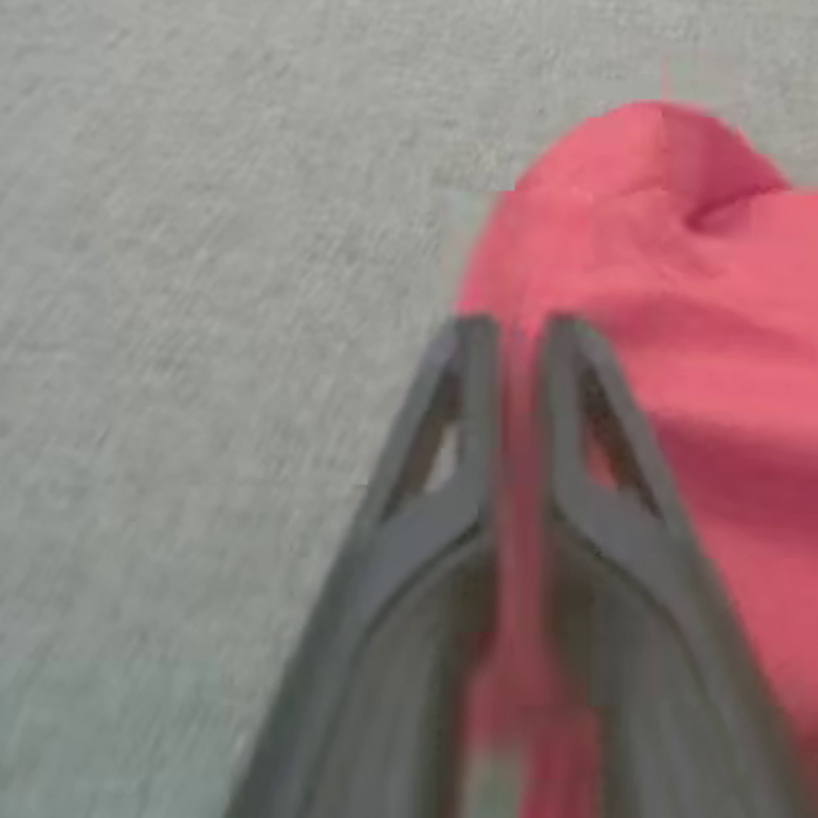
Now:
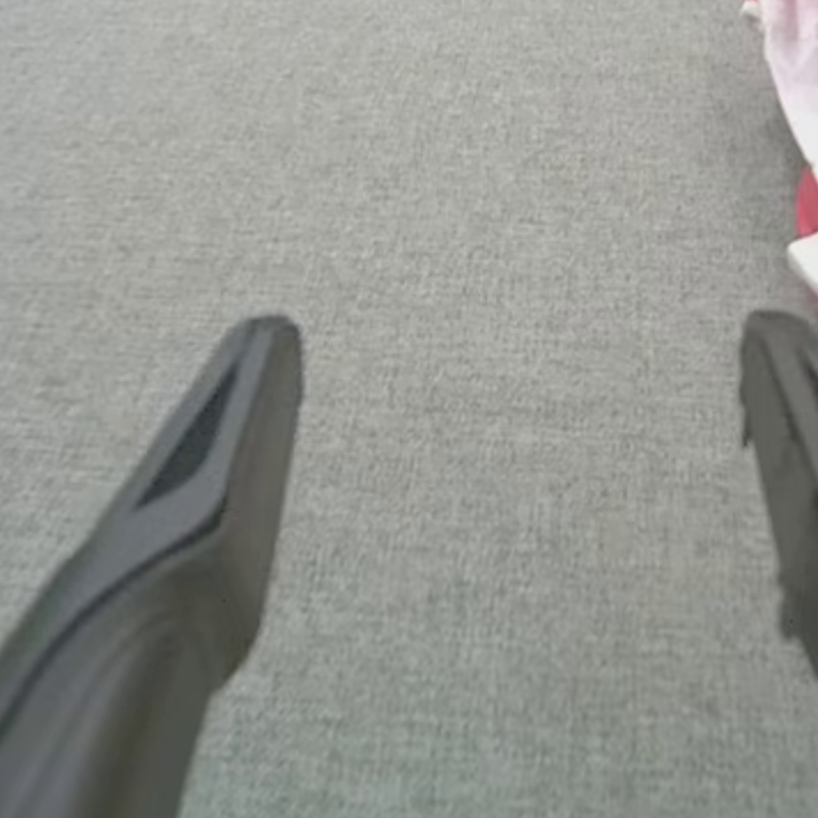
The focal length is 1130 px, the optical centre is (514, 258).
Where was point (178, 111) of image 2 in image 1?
[250, 190]
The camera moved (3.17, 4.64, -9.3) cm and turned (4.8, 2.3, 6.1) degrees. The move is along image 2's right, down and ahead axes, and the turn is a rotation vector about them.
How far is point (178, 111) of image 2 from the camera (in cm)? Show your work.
Same point in image 1: (250, 190)
Lens distortion: small
With the camera's turn undone = (250, 190) rotated by (-4.8, -2.3, -6.1) degrees = (201, 316)
Disparity in y = 316 − 111 = 205 px
Pixels from centre = 316 − 258 = 58 px
Depth = (focal length × move down − pixels from centre × move ahead) / disparity = (1130 × 4.64 − 58 × (-9.3)) / 205 = (5243.2 − (-539.4)) / 205 = 5782.6 / 205 = 28.2 cm
